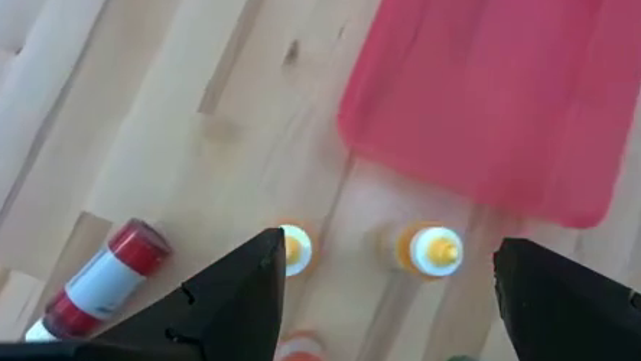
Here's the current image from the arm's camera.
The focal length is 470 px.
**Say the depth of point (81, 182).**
Point (81, 182) appears at a camera distance of 0.340 m.

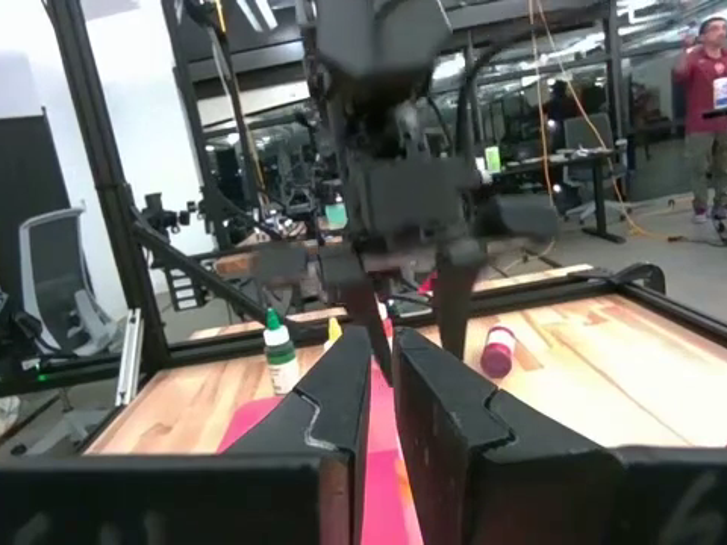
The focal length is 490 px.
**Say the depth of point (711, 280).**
Point (711, 280) appears at a camera distance of 3.194 m.

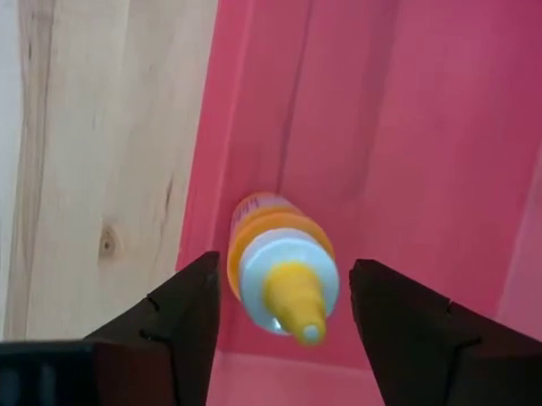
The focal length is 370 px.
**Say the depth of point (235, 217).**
Point (235, 217) appears at a camera distance of 0.166 m.

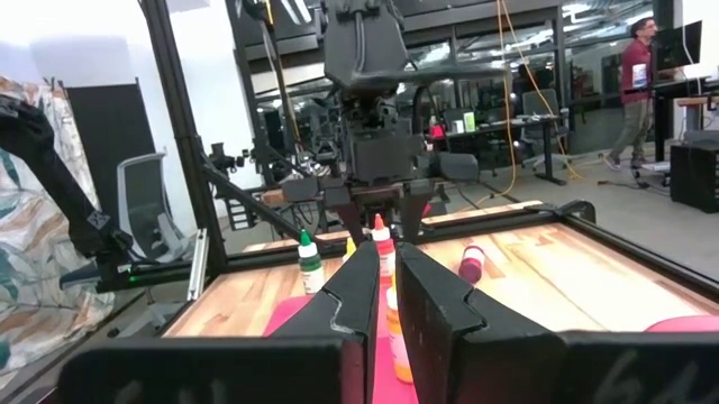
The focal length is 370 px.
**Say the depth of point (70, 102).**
Point (70, 102) appears at a camera distance of 2.834 m.

